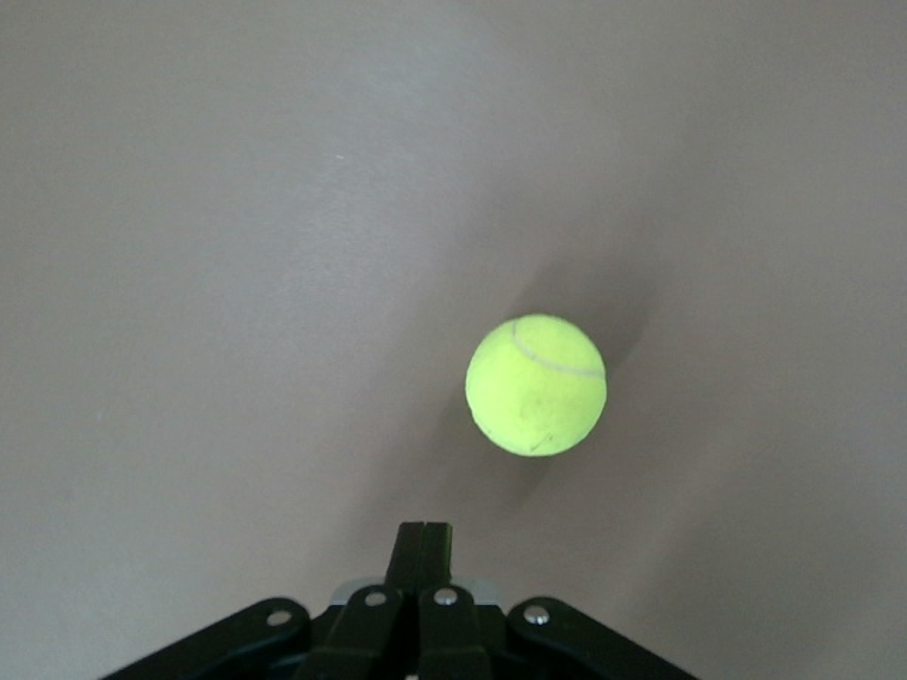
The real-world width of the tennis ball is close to 6.1 cm.
